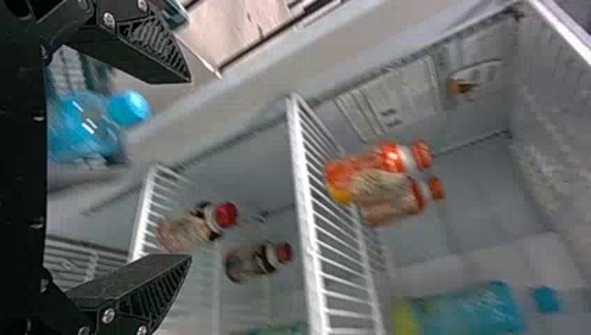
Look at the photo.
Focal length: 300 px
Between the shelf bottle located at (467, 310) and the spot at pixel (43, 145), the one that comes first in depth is the spot at pixel (43, 145).
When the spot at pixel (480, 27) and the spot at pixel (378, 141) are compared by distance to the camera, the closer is the spot at pixel (480, 27).
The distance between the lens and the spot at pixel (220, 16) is 156.0 centimeters.
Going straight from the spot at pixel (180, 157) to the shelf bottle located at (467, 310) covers 49.0 centimeters.
